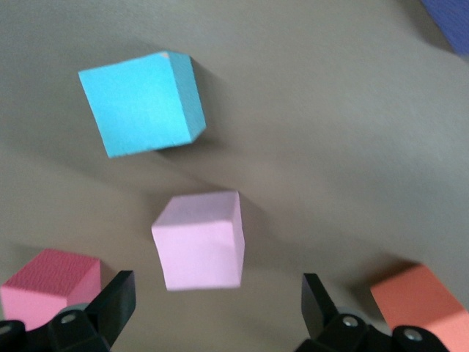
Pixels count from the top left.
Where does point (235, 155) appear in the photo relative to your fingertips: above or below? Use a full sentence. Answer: In the photo, point (235, 155) is above the fingertips.
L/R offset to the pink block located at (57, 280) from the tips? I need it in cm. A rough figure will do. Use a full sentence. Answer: Relative to the jaws, the side-to-side position of the pink block located at (57, 280) is 16 centimeters left.
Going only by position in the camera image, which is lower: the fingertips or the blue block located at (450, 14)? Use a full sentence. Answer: The fingertips are lower in the camera image.
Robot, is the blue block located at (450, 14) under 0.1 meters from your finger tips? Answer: No
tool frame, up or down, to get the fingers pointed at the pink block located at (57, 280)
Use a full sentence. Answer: In the gripper's own frame, pointing straight at the pink block located at (57, 280) requires the gripper to move down.
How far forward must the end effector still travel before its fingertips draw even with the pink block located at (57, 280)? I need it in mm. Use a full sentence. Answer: The approach-axis offset between the TCP and the pink block located at (57, 280) is 97 millimeters.
